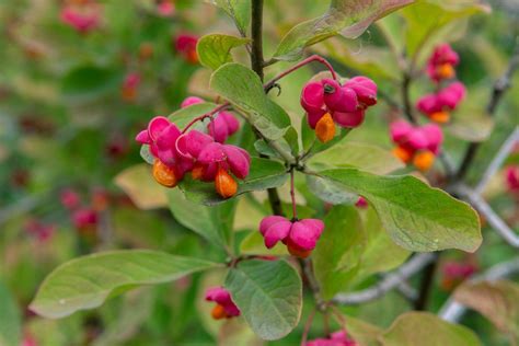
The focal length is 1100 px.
Question: Looking at the picture, what's the actual width of the thin twig near (387, 281)? Answer in cm.
Answer: ~0.3 centimetres

Question: How much distance separates the camera from the thin twig near (387, 281)? Answer in cm.
Answer: ~27.3 centimetres

